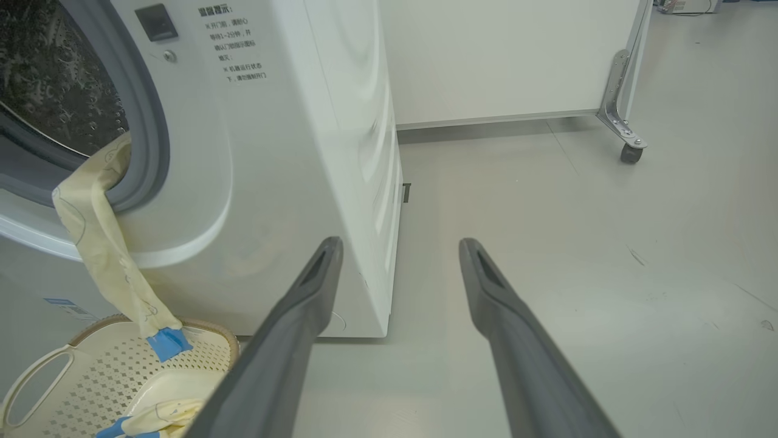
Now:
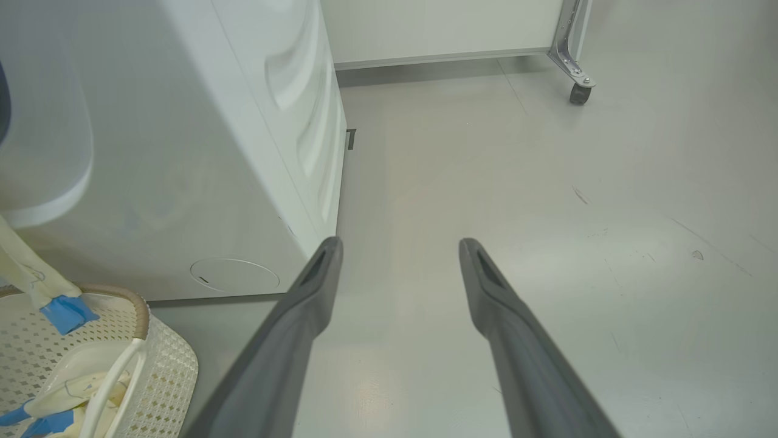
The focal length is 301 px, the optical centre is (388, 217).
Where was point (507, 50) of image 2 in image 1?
[555, 112]
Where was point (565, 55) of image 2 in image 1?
[614, 115]
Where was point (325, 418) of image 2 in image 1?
out of view
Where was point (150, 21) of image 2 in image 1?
[297, 132]
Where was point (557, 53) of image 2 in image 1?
[606, 114]
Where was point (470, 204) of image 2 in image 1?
[522, 261]
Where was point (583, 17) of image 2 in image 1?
[631, 81]
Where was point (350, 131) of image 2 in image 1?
[405, 185]
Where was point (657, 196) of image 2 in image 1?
[719, 261]
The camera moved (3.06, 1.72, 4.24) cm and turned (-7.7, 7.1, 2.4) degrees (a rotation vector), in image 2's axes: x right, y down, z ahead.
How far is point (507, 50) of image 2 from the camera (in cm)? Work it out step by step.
Match in image 1: (555, 112)
Lens distortion: small
With the camera's turn undone = (555, 112) rotated by (7.7, -7.1, -2.4) degrees = (512, 66)
Disparity in y = 66 − 50 = 16 px
Pixels from centre = 66 − 217 = -151 px
Depth = (focal length × move down − pixels from centre × move ahead) ÷ disparity = (301 × 1.72 − (-151) × 4.24) ÷ 16 = (517.72 − (-640.24)) ÷ 16 = 1157.96 ÷ 16 = 72.4 cm
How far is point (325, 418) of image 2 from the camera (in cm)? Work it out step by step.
Match in image 1: out of view, so can't triangulate
Depth ≈ 32.3 cm
